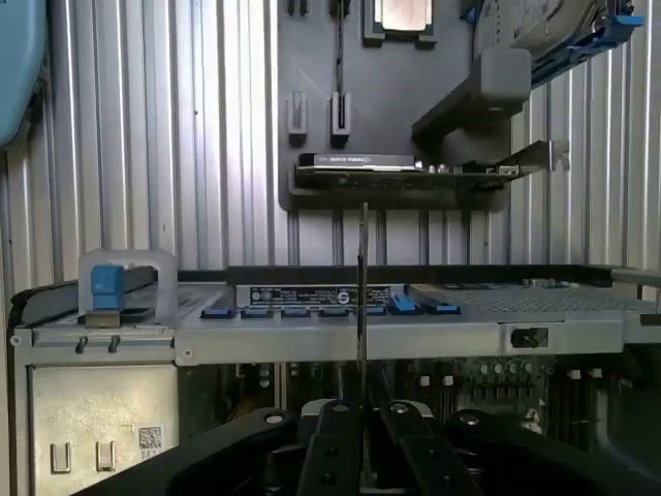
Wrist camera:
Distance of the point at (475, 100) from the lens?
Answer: It's roughly 23.4 cm from the lens.
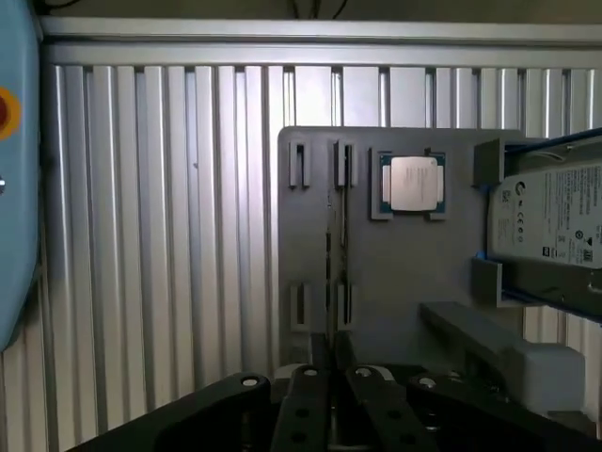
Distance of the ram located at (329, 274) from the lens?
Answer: It's roughly 29.3 cm from the lens.
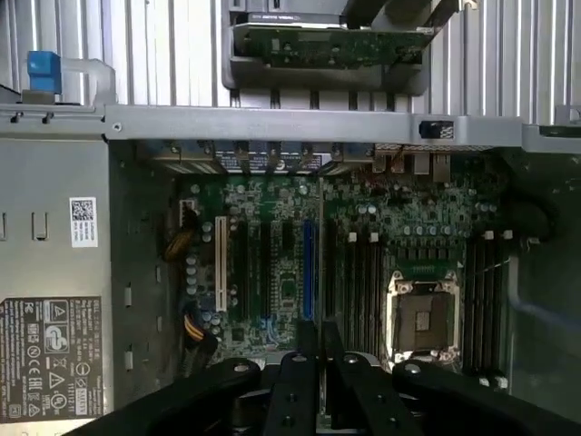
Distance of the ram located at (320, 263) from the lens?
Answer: It's roughly 34.2 cm from the lens.
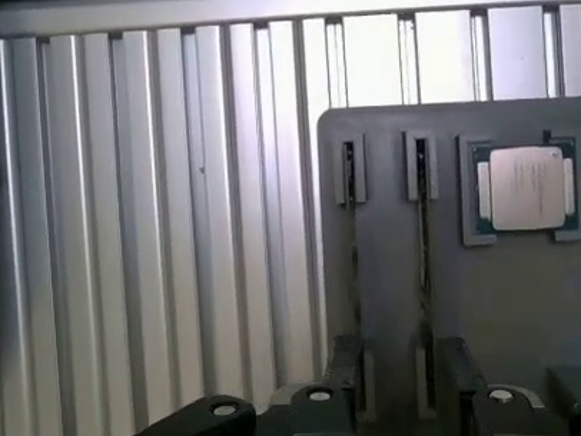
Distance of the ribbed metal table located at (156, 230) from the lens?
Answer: It's roughly 32.1 cm from the lens.
